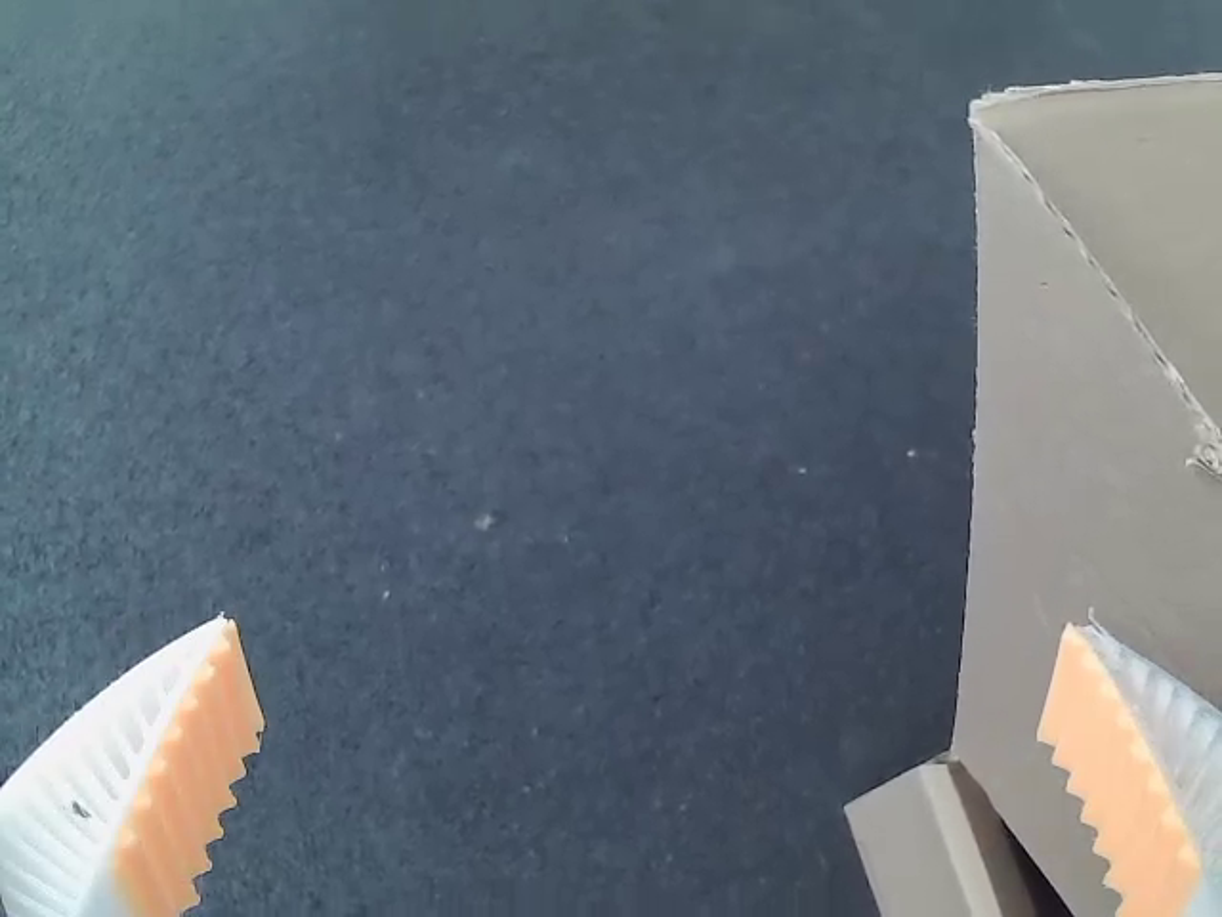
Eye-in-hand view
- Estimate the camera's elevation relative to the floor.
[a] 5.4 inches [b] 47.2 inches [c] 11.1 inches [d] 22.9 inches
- c
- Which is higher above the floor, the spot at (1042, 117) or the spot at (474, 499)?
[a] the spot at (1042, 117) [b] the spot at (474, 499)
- a
